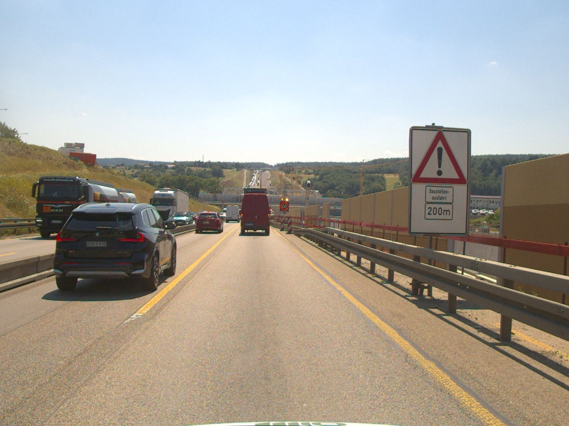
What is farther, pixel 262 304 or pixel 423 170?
pixel 423 170

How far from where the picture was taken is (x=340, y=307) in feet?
30.7

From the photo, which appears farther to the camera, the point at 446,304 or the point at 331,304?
the point at 446,304

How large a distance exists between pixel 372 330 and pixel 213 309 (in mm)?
2646

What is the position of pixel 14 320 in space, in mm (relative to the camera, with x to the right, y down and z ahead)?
(-3677, 1400, 7739)

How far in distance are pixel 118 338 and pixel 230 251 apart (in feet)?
49.8

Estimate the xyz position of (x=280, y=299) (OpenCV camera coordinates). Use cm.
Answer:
(-8, 146, 1020)

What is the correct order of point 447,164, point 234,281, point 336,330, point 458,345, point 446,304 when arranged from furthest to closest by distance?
1. point 234,281
2. point 447,164
3. point 446,304
4. point 336,330
5. point 458,345

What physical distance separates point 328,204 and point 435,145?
173ft

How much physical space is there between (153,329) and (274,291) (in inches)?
158

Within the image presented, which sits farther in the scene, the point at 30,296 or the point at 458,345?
the point at 30,296

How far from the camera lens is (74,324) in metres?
7.56

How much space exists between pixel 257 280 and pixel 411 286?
330 centimetres

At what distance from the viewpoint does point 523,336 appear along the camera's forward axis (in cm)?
742

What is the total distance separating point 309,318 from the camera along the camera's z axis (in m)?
8.26

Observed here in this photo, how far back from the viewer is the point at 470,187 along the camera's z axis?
11.4 m

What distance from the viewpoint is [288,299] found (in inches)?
398

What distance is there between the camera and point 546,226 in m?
16.0

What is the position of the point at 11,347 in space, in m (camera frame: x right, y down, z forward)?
(-3.01, 1.42, 6.28)

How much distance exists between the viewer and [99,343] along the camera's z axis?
6.51m

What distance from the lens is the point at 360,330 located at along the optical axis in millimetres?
7592

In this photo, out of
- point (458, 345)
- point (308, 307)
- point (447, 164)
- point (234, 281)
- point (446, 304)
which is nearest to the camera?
point (458, 345)

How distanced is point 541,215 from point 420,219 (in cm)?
694
